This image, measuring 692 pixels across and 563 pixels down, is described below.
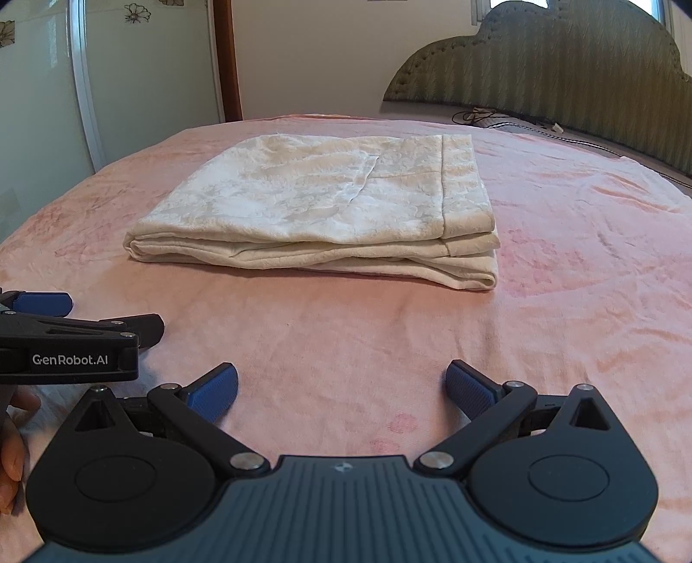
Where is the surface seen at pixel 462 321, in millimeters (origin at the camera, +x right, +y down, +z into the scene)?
(65, 17, 174)

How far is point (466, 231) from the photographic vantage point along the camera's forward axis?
0.183m

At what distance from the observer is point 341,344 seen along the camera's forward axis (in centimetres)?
16.6

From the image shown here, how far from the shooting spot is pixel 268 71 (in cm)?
122.8

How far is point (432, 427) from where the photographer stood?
12.7 cm

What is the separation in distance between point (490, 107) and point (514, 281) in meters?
1.261

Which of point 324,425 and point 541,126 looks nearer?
point 324,425

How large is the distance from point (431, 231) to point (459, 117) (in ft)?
3.994

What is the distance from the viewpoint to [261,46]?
1145 mm

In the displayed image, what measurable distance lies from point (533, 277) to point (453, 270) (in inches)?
2.69

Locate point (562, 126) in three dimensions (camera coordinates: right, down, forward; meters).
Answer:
(0.926, -0.720, 1.016)

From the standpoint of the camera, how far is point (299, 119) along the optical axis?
0.650m

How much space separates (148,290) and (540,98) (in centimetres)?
147.4

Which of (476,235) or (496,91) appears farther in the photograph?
(496,91)

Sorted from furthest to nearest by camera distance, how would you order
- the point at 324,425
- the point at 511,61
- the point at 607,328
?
the point at 511,61 > the point at 607,328 > the point at 324,425

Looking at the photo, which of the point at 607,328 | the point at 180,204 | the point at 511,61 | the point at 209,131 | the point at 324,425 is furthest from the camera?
the point at 511,61

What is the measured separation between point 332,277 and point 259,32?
5.118ft

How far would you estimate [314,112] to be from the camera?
4.369 ft

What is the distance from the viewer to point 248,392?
0.475ft

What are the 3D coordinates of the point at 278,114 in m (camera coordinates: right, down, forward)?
(-0.341, -0.870, 1.368)

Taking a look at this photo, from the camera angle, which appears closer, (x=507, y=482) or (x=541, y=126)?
(x=507, y=482)

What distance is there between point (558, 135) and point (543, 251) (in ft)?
3.420

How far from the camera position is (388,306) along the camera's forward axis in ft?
0.610
